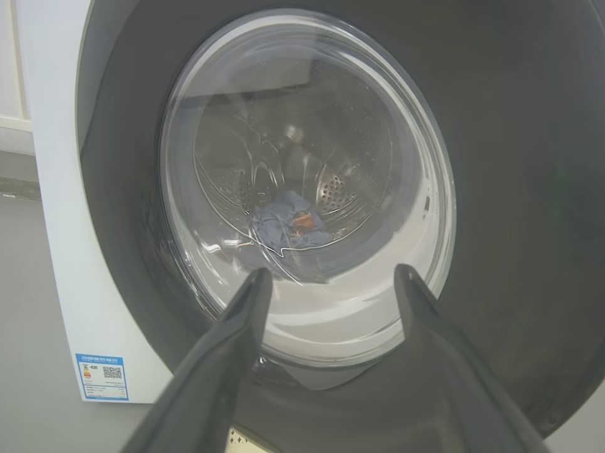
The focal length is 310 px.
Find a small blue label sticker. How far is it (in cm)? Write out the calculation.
Position in the image: (102, 372)
Edges: (80, 377), (125, 377)
Span in the image = 125 - 80 = 45 px
Physical span ~ 6.2 cm
Distance = focal length * physical span / span in the image = 310 * 6.2 / 45 = 42.7 cm
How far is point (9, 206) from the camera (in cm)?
83.0
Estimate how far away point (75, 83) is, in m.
0.271
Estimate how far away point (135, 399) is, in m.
0.460
